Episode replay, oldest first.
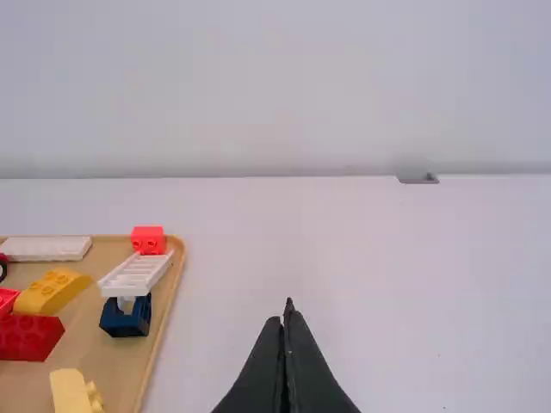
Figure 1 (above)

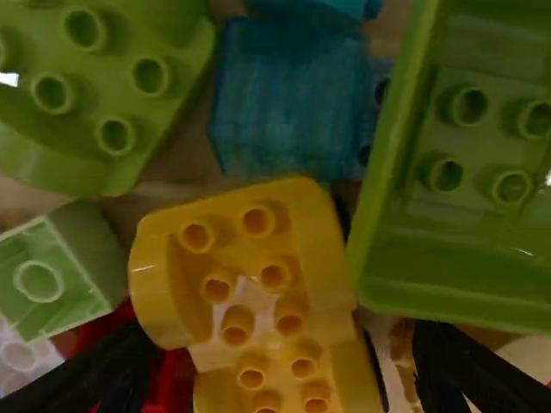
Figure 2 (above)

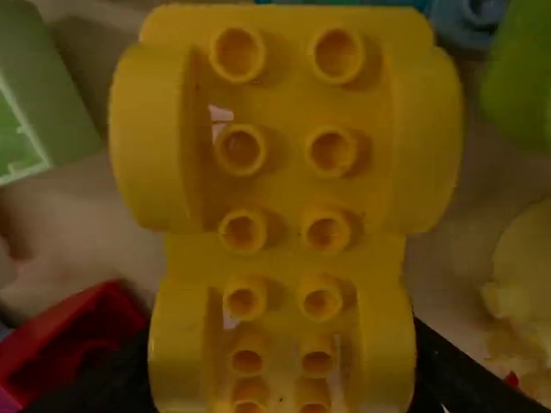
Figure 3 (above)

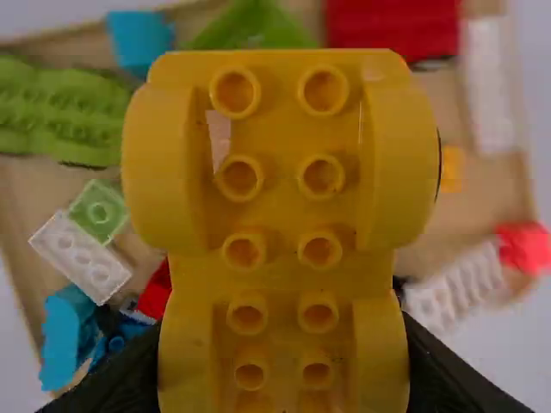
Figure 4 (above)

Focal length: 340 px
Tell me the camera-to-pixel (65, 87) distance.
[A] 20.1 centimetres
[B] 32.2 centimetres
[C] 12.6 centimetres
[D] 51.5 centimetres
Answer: [A] 20.1 centimetres
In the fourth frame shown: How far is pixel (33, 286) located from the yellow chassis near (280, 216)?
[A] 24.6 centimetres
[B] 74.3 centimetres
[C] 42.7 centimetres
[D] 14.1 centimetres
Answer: [A] 24.6 centimetres
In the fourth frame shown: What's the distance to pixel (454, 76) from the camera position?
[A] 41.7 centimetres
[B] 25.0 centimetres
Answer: [B] 25.0 centimetres
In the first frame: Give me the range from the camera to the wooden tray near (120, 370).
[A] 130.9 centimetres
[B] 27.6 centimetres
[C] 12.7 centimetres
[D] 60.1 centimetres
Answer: [B] 27.6 centimetres
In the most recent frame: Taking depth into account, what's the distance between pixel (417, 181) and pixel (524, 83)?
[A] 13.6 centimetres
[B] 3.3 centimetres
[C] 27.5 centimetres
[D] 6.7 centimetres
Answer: [C] 27.5 centimetres
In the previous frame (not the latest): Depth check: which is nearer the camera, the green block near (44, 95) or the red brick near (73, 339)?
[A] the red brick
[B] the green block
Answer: [B] the green block
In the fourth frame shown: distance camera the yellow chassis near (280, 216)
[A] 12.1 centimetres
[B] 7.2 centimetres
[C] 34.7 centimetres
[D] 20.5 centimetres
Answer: [B] 7.2 centimetres
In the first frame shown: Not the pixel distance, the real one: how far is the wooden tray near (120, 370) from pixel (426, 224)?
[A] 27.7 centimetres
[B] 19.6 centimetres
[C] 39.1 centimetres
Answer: [C] 39.1 centimetres
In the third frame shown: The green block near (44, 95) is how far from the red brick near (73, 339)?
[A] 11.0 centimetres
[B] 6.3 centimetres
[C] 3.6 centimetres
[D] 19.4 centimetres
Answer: [B] 6.3 centimetres
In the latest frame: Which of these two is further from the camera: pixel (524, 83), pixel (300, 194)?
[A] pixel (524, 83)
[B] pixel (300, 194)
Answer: [A] pixel (524, 83)
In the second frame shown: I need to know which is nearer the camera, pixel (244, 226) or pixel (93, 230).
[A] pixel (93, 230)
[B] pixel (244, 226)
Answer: [B] pixel (244, 226)
